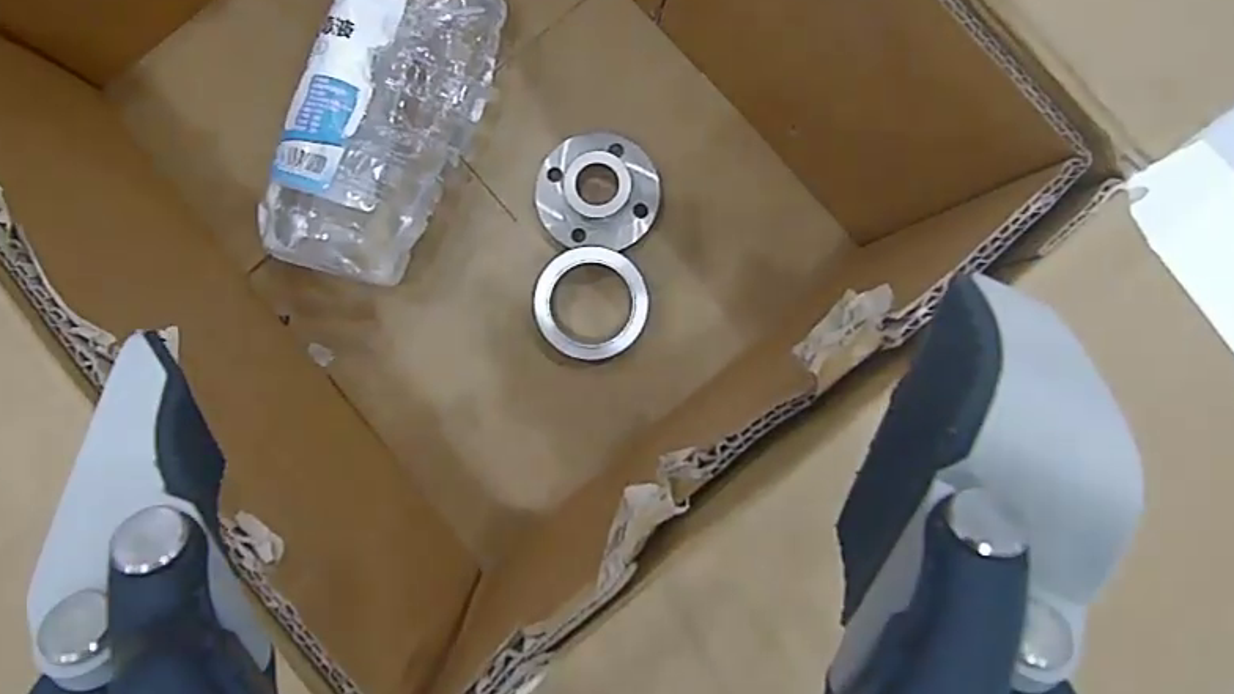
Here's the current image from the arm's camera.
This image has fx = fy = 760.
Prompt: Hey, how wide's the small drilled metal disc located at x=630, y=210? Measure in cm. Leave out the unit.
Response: 5.8

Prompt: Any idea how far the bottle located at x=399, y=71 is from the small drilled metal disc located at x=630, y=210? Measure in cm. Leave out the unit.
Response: 11.8

